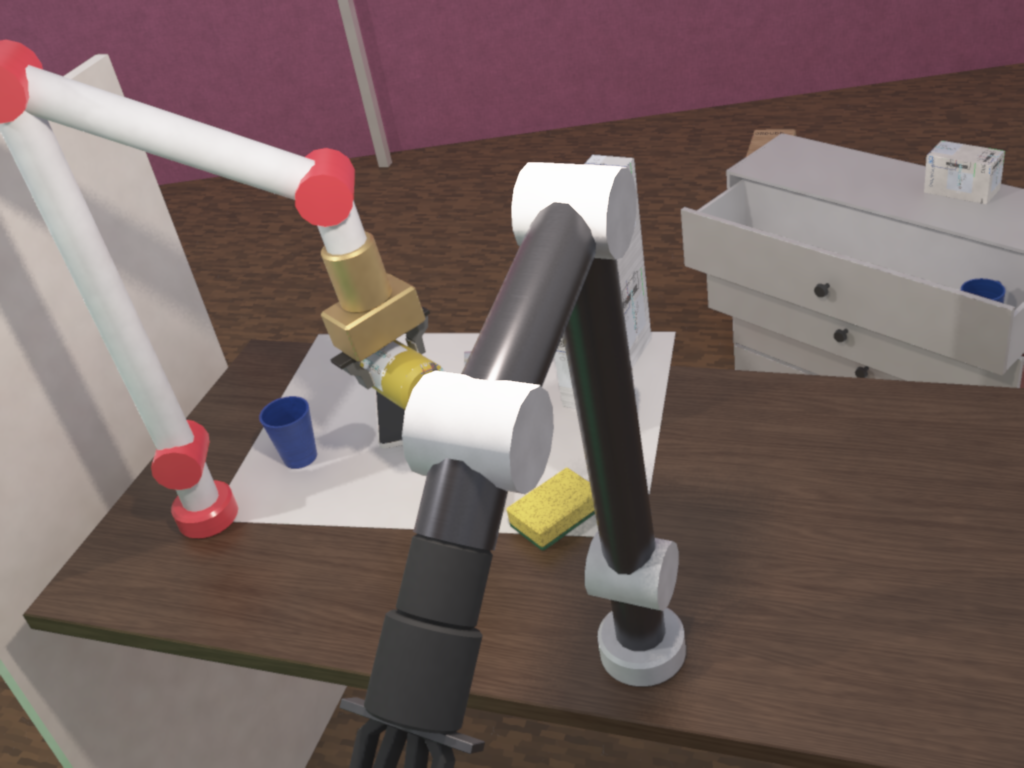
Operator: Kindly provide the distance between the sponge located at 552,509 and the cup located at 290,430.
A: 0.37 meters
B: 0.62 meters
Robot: A
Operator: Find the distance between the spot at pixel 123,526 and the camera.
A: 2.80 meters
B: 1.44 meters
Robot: B
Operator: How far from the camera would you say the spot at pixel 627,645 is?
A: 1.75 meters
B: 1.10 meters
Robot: B
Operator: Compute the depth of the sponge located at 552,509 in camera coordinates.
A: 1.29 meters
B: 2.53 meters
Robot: A
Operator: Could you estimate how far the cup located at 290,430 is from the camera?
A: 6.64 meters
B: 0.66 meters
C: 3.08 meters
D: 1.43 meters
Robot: D
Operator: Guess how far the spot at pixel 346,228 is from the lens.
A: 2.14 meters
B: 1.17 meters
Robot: B
